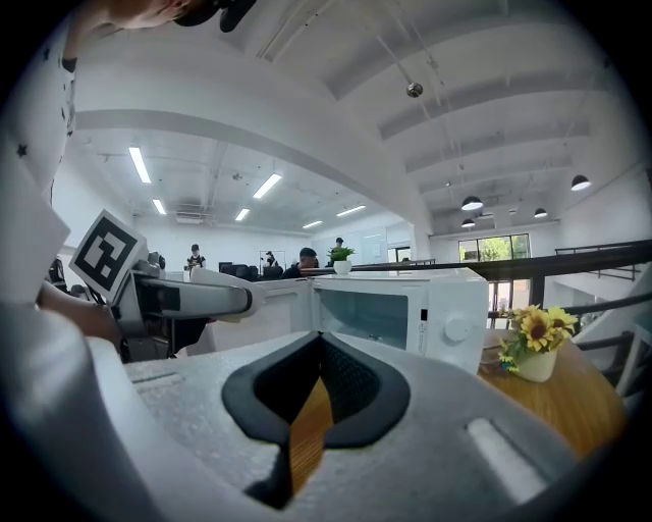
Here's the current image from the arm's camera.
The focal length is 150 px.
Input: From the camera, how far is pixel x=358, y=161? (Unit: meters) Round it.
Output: 2.00 meters
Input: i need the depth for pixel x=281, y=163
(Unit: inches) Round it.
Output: 123 inches
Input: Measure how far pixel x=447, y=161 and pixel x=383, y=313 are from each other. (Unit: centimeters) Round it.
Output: 438 centimeters
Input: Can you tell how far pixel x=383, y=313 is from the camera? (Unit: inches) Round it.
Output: 22 inches
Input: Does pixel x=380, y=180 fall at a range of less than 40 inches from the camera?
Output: no
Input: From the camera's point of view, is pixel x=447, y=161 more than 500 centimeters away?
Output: no
